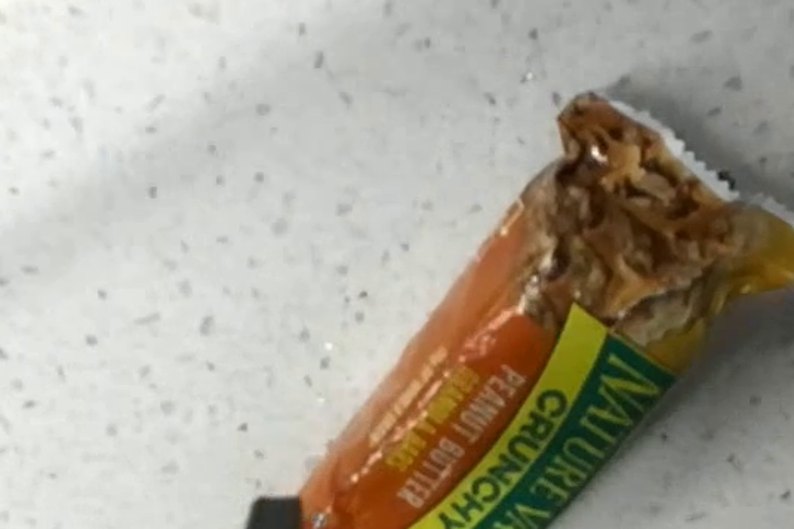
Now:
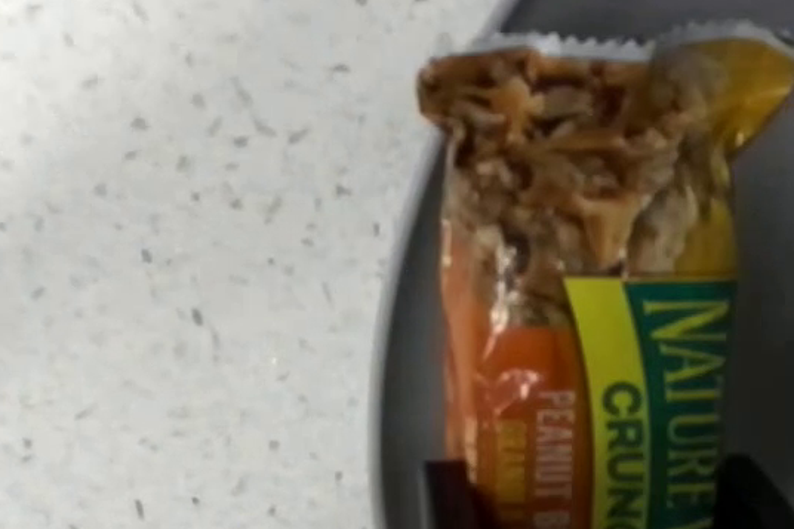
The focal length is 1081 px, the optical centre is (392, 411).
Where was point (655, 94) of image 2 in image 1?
moved
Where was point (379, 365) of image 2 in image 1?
out of view
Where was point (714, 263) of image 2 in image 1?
moved
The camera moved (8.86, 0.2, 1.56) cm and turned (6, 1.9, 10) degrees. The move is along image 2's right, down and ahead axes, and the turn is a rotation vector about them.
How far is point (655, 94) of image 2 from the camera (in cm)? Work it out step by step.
Same point in image 1: it moved, so can't triangulate
Depth by eye ≈ 14.2 cm
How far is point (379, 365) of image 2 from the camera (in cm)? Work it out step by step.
Same point in image 1: out of view, so can't triangulate
Depth by eye ≈ 18.2 cm
